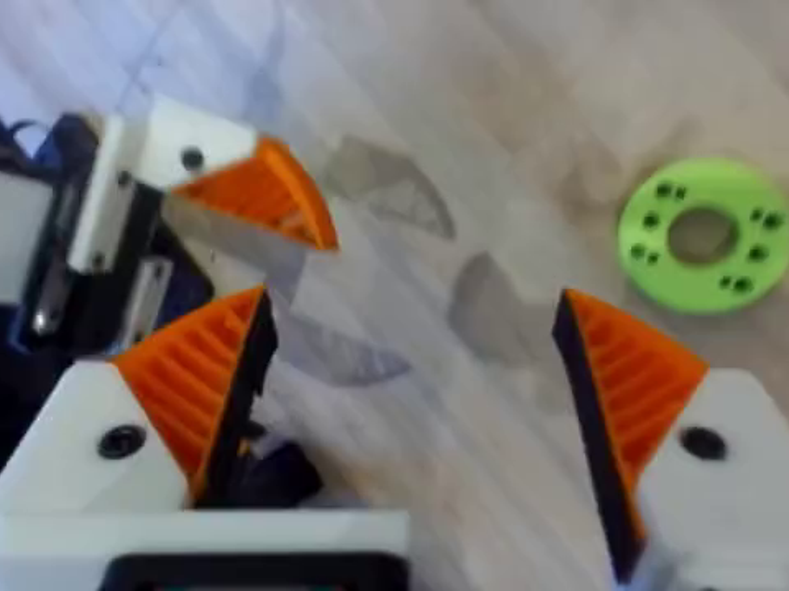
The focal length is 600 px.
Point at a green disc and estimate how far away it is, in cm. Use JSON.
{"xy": [714, 186], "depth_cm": 33.1}
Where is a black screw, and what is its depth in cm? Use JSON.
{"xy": [122, 442], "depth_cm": 14.1}
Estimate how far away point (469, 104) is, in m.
0.393
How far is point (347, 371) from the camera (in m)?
0.446
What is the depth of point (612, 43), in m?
0.360
